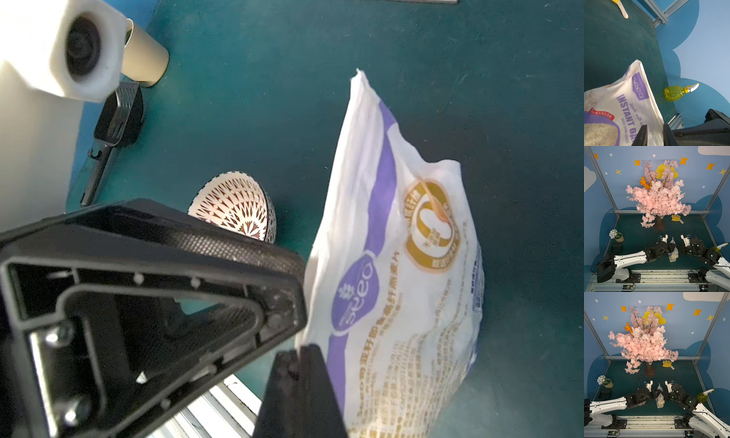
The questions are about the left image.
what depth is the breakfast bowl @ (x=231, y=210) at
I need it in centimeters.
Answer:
approximately 36.5 centimetres
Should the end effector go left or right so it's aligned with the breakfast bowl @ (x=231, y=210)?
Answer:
left
